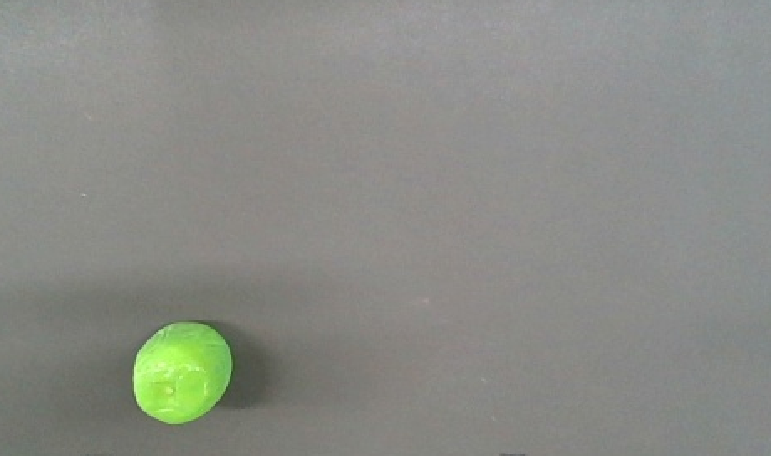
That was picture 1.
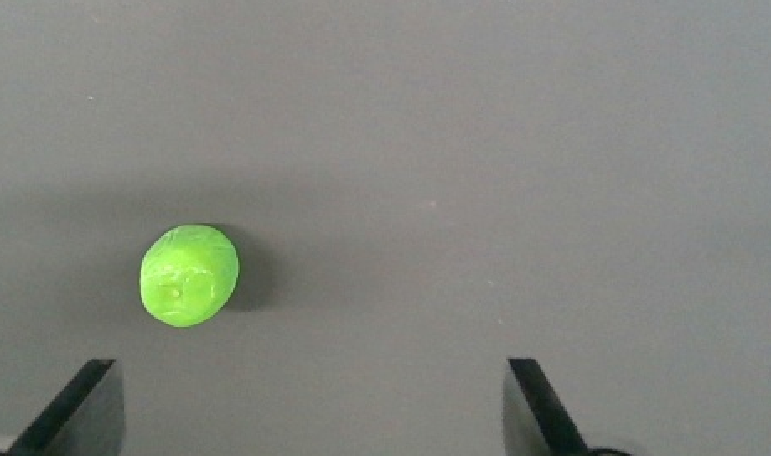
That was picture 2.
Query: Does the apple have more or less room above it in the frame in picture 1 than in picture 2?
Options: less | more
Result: more
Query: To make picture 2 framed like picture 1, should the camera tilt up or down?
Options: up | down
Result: up
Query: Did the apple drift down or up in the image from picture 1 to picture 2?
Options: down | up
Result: up
